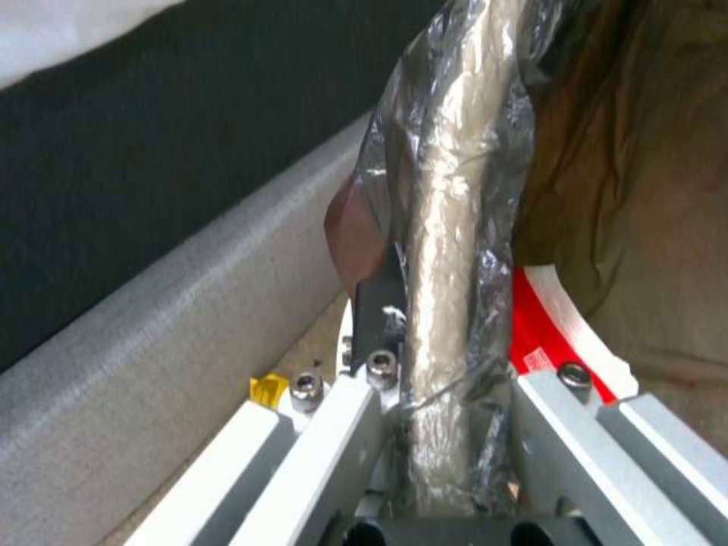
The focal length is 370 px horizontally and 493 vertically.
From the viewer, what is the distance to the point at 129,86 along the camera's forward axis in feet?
0.692

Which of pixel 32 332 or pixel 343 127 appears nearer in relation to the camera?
pixel 32 332

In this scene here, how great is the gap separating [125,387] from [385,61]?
30.8 centimetres

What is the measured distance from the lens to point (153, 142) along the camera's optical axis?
23.8 cm

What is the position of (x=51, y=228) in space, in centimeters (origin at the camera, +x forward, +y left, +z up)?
(22.5, 19.2, 2.2)

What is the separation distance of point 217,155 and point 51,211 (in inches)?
4.05

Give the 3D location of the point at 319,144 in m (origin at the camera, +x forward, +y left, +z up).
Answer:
(0.335, 0.039, 0.089)

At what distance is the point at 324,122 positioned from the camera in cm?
32.5

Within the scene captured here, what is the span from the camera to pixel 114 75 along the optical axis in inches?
7.99

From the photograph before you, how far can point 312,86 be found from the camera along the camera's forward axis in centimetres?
30.0

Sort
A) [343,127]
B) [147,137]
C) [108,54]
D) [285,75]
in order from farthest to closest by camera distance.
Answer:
1. [343,127]
2. [285,75]
3. [147,137]
4. [108,54]

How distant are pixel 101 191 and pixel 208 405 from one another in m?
0.209

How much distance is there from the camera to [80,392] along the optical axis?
266 millimetres

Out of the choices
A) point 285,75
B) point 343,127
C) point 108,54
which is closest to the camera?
point 108,54

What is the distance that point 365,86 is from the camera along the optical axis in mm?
340

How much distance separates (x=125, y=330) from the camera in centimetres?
27.6

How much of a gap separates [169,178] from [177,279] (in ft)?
0.205

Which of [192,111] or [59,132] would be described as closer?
[59,132]

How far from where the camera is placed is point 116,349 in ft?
0.898

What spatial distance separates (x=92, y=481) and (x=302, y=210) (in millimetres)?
260

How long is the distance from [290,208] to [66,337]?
0.594 ft

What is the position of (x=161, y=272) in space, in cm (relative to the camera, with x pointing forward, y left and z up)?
(28.7, 15.8, 0.2)

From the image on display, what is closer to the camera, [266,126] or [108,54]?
[108,54]
